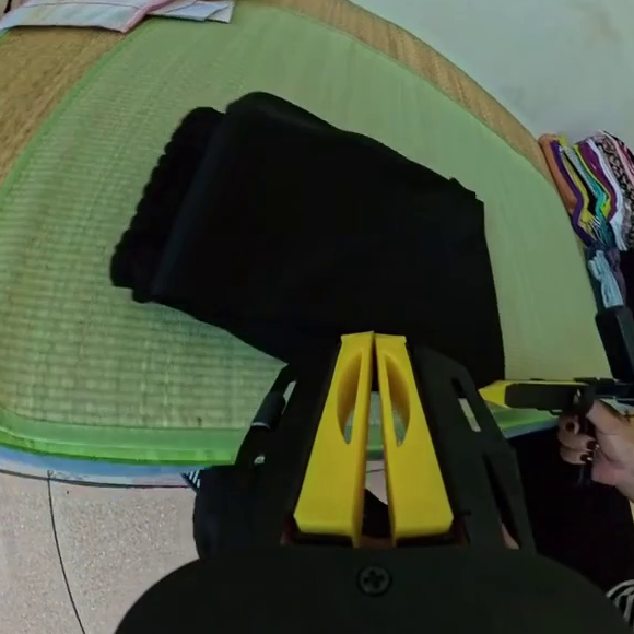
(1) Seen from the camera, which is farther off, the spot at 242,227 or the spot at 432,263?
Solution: spot at 432,263
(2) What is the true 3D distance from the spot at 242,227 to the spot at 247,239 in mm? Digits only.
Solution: 10
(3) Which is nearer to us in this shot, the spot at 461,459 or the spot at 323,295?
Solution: spot at 461,459
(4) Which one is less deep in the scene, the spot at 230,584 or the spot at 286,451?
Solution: spot at 230,584
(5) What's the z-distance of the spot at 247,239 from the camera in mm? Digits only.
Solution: 226
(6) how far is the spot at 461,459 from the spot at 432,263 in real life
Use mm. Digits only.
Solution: 299
